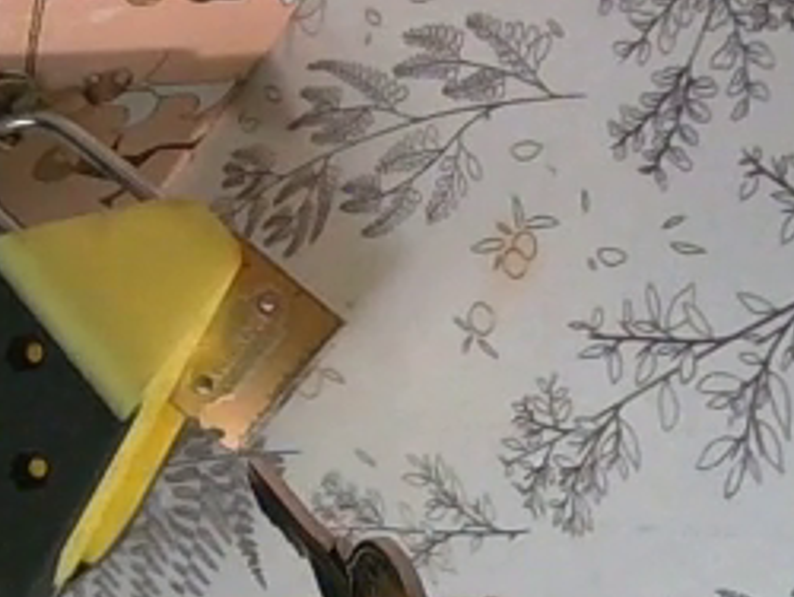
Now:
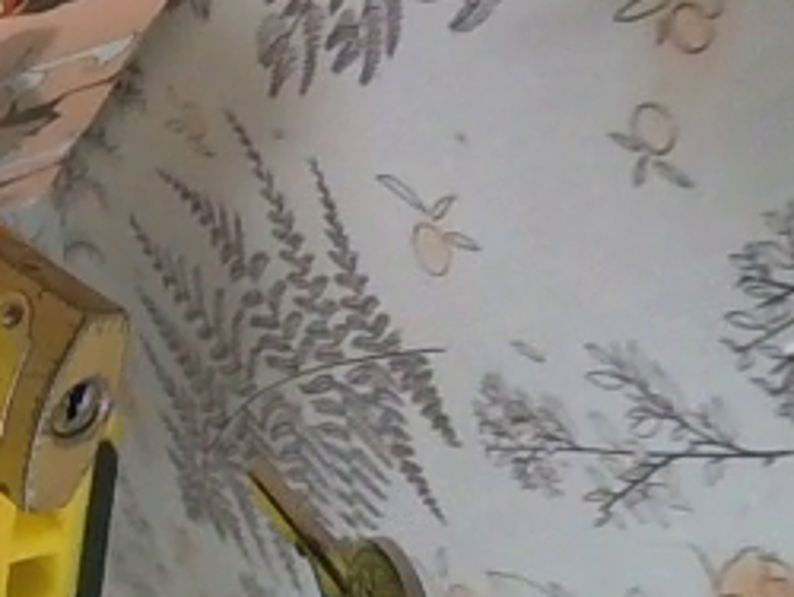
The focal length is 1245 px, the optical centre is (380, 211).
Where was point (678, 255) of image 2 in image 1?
[480, 399]
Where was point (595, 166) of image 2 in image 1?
[440, 337]
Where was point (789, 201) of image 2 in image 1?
[552, 373]
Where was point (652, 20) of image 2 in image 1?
[493, 254]
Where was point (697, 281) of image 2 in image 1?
[490, 417]
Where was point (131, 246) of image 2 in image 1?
hidden
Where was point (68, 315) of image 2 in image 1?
moved
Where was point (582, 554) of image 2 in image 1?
out of view
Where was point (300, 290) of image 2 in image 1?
hidden
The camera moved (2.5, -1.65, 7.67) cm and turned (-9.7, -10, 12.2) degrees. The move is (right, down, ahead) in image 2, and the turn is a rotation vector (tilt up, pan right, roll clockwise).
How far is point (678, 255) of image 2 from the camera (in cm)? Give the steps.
In image 1: (480, 399)
Lens distortion: small
Corrected for the turn = (480, 399) rotated by (9.7, 10, -12.2) degrees = (717, 141)
Shift in y = 141 − 255 = -114 px
Pixels from centre = 141 − 211 = -70 px
Depth = (focal length × move down − pixels from centre × move ahead) ÷ shift = (1245 × (-1.65) − (-70) × 7.67) ÷ (-114) = (-2054.25 − (-536.9)) ÷ (-114) = -1517.35 ÷ (-114) = 13.3 cm
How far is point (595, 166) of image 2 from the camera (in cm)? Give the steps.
In image 1: (440, 337)
Lens distortion: small
Corrected for the turn = (440, 337) rotated by (9.7, 10, -12.2) degrees = (664, 88)
Shift in y = 88 − 166 = -78 px
Pixels from centre = 88 − 211 = -123 px
Depth = (focal length × move down − pixels from centre × move ahead) ÷ shift = (1245 × (-1.65) − (-123) × 7.67) ÷ (-78) = (-2054.25 − (-943.41)) ÷ (-78) = -1110.84 ÷ (-78) = 14.2 cm
